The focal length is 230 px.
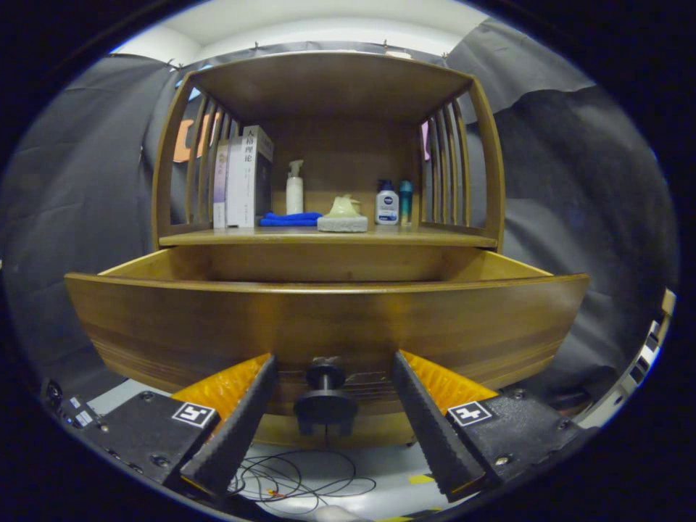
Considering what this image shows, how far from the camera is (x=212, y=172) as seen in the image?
1.492 feet

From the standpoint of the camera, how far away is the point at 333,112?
528 millimetres

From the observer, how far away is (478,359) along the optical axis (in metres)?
0.16

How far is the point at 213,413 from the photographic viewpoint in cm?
6.2

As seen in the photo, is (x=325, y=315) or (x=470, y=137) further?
(x=470, y=137)

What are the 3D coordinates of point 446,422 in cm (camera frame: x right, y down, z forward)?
(4.1, 7.4, 6.4)

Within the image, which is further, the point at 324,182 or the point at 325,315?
the point at 324,182

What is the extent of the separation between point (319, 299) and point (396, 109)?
62.4cm

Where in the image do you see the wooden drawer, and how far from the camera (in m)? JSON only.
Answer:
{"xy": [330, 319], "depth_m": 0.139}

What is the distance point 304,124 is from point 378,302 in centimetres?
71.1

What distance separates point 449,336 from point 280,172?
0.67 metres

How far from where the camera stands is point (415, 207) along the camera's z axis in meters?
0.68

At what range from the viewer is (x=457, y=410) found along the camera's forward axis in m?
0.07

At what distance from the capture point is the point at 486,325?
0.15m

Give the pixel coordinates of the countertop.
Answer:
(330, 237)

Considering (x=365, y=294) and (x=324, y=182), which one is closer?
(x=365, y=294)

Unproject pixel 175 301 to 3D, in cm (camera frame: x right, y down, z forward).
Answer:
(-11.8, 3.2, 12.7)

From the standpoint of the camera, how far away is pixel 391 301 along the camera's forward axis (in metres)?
0.14

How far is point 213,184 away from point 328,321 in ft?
1.70
